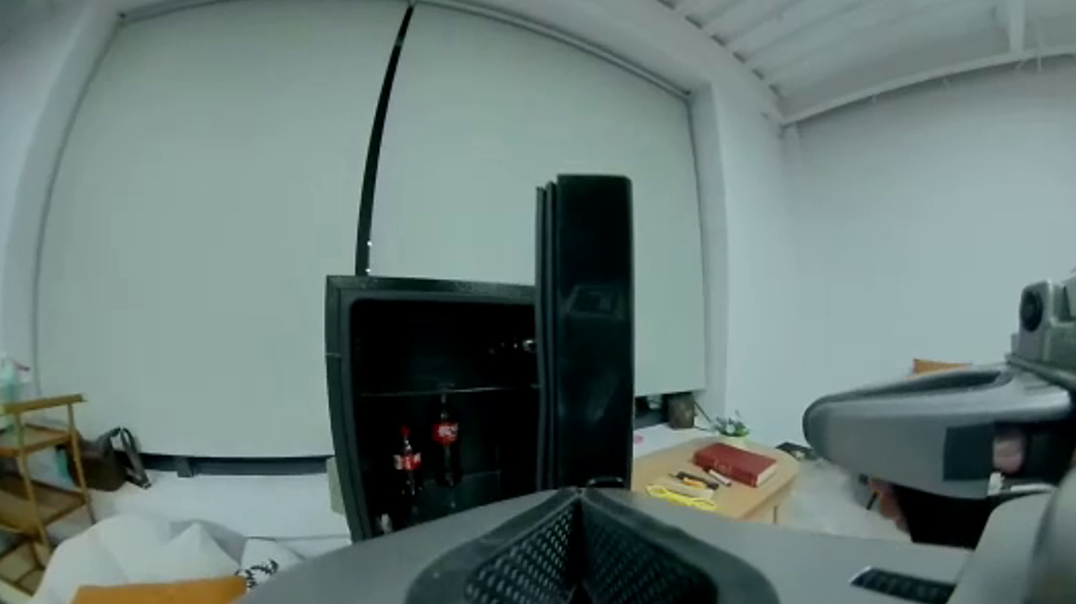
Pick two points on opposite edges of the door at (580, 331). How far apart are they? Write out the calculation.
Actual size ≈ 4.2 cm
Opposite edges: (538, 331), (633, 331)
Size in pixels = 633 - 538 = 95 px
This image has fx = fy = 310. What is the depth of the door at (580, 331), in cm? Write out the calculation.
Depth = focal length × actual size / size in pixels = 310 × 4.2 / 95 = 13.7 cm
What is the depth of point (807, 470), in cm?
167.5
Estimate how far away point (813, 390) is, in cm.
193.4
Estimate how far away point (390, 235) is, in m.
1.024
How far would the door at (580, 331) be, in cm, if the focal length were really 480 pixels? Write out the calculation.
Depth = focal length × actual size / size in pixels = 480 × 4.2 / 95 = 21.2 cm
